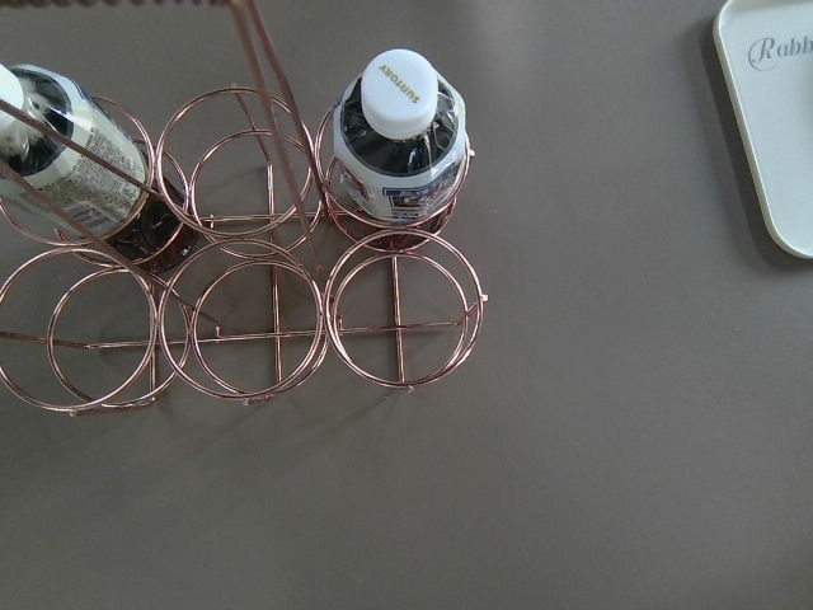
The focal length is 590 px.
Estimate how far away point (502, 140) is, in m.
0.455
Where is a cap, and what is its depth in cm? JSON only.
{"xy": [399, 81], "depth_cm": 22.9}
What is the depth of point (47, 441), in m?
0.408
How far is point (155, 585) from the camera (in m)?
0.398
